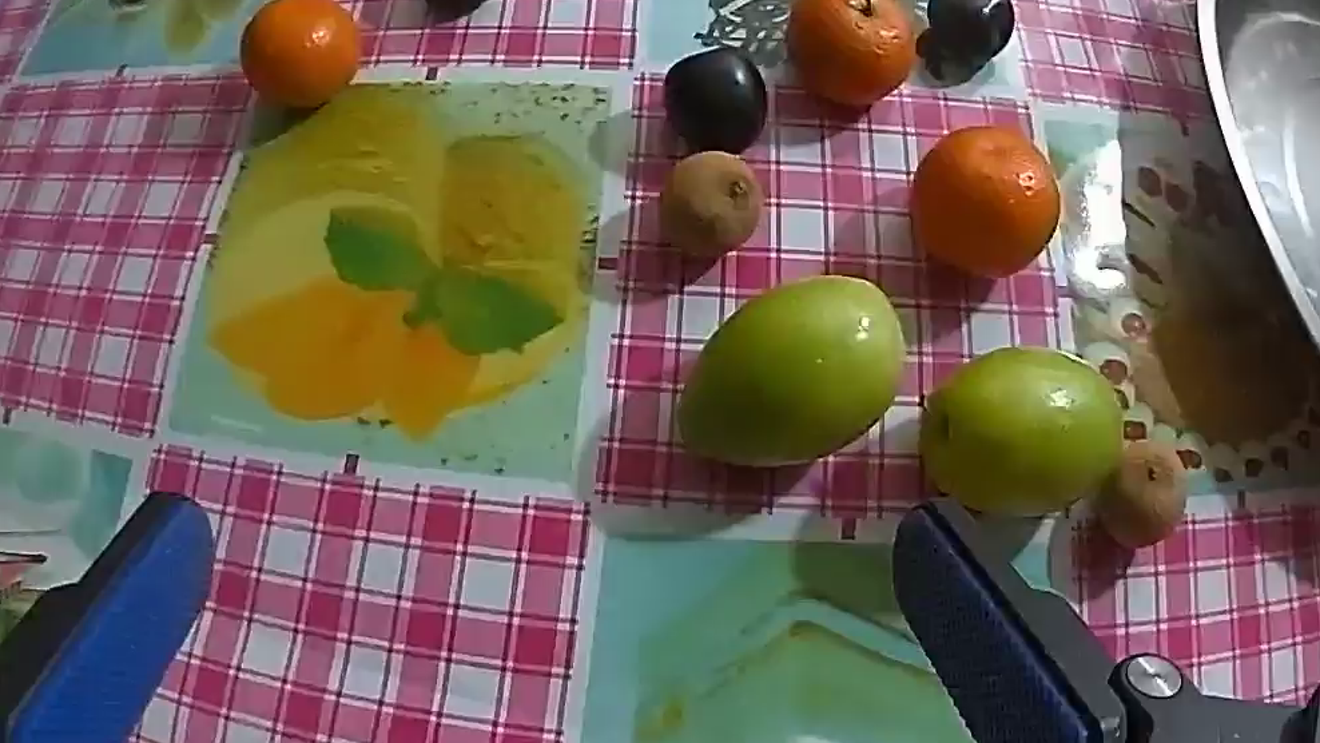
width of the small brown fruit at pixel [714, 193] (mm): 24
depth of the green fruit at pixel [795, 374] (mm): 164
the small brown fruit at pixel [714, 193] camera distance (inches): 7.7
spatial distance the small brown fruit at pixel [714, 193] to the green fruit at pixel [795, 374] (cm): 5.2
